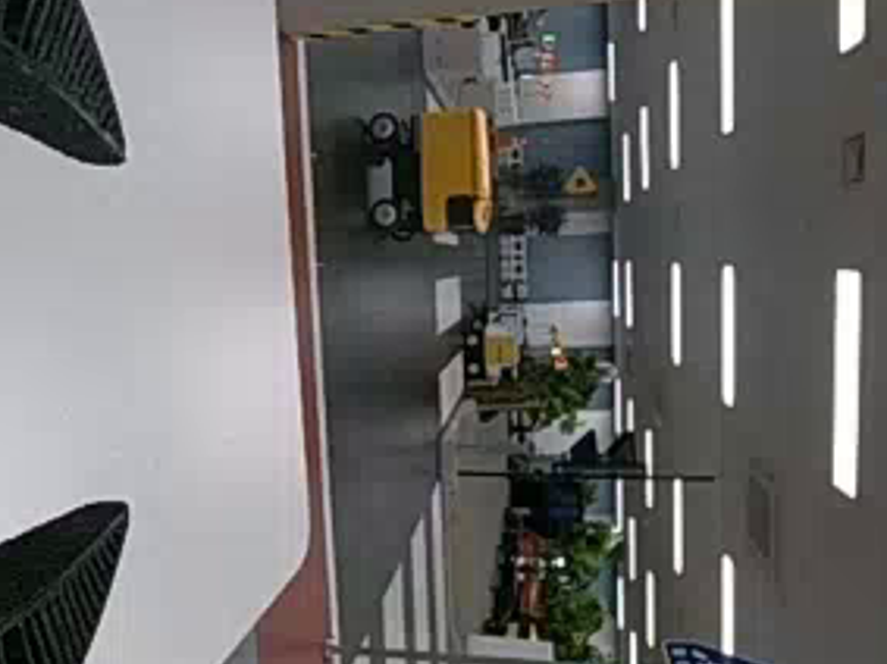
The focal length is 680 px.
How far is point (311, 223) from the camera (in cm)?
321.7
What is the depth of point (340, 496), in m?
3.550
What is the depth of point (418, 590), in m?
5.426
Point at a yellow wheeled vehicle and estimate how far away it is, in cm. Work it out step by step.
Location: (427, 151)
Edge pixels: (426, 115), (431, 230)
Size in the image = √((431 − 426)² + (230 − 115)²) = 115 px
Actual size ≈ 70.8 cm
Distance from the camera = focal length × actual size ÷ size in the image = 680 × 70.8 ÷ 115 = 418.6 cm
